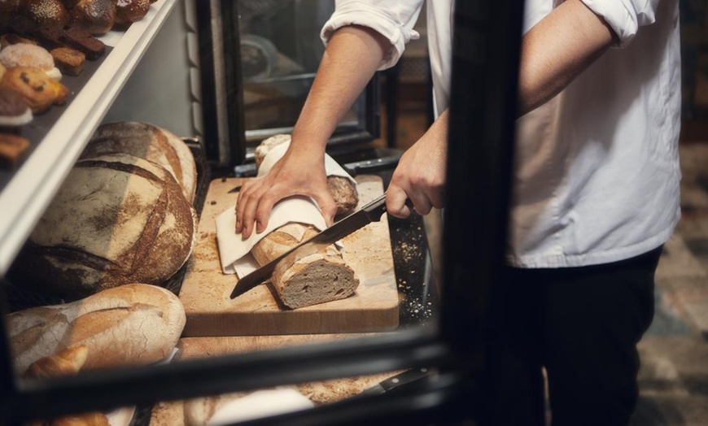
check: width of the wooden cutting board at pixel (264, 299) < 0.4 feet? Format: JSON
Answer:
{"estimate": false}
